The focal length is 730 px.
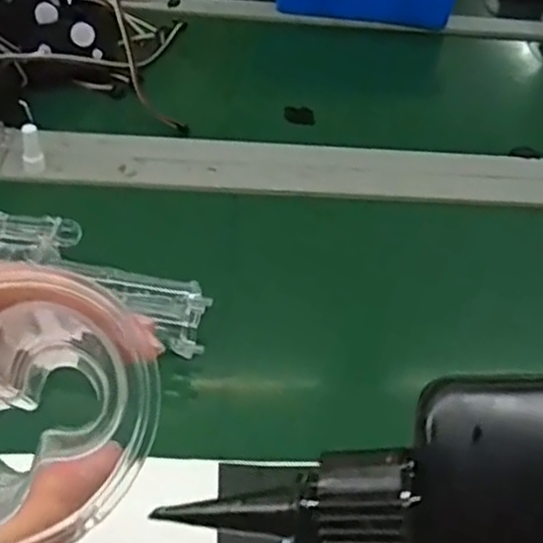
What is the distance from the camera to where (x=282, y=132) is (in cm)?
108.0

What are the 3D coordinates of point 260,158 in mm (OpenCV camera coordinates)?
(-12, -123, 786)

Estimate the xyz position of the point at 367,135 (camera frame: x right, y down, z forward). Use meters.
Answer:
(0.147, -0.207, 1.101)

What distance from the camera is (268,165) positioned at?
77.9 cm

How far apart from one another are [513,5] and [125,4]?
60.9cm

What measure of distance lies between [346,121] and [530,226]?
1.313 ft

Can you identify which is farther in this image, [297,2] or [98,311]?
[297,2]

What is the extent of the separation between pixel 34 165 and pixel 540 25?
0.762 m

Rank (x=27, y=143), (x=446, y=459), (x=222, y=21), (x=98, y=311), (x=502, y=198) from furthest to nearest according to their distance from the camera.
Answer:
(x=222, y=21)
(x=502, y=198)
(x=27, y=143)
(x=98, y=311)
(x=446, y=459)

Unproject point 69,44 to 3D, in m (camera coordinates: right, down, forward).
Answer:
(-0.231, -0.260, 0.820)

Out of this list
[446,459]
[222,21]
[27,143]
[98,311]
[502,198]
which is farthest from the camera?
[222,21]

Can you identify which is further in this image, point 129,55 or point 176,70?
point 176,70

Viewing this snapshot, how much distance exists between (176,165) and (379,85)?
0.443 metres

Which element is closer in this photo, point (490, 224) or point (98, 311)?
point (98, 311)

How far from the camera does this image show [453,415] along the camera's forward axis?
5.93 inches

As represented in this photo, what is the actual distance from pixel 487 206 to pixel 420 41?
37.7cm

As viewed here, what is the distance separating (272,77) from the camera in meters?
1.043

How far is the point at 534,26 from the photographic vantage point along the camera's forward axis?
1051 mm

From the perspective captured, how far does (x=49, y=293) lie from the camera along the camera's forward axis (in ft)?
0.603

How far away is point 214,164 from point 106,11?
0.330m

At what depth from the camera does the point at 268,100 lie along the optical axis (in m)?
1.060

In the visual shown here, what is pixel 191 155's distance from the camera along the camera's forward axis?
76.5cm

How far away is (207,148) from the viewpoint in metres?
0.772
